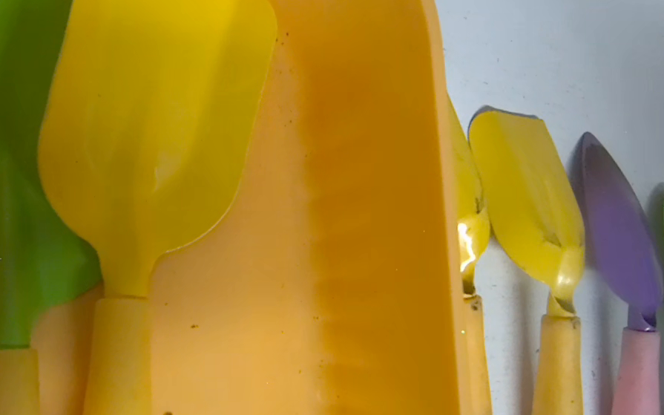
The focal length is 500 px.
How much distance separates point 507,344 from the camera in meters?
0.27

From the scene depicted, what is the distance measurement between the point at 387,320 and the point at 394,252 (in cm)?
2.1

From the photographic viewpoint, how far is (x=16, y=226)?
0.424ft

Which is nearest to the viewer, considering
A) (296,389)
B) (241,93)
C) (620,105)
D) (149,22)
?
(149,22)

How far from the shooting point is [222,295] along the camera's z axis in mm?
173

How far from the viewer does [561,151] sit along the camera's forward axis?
314 mm

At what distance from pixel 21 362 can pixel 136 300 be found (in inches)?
1.37

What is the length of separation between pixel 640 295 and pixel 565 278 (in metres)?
0.07

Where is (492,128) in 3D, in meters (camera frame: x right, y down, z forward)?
(0.078, -0.036, 0.269)

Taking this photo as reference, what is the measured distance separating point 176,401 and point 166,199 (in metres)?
0.07

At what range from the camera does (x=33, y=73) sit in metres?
0.13

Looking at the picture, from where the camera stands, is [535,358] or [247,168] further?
[535,358]

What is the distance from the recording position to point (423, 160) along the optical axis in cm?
16.1

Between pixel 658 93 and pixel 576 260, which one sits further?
pixel 658 93

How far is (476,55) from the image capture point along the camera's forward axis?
0.28 metres

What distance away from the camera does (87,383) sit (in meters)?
0.14

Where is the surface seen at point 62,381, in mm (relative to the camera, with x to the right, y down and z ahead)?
(-82, 49, 138)

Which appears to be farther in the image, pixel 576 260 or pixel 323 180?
pixel 576 260

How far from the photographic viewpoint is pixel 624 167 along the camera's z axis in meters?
0.35

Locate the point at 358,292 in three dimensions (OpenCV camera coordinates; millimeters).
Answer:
(8, 28, 177)

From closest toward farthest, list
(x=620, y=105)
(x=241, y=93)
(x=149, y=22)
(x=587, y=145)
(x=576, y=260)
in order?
(x=149, y=22) → (x=241, y=93) → (x=576, y=260) → (x=587, y=145) → (x=620, y=105)

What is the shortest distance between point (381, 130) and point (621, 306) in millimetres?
245

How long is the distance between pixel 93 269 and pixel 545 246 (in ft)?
0.67
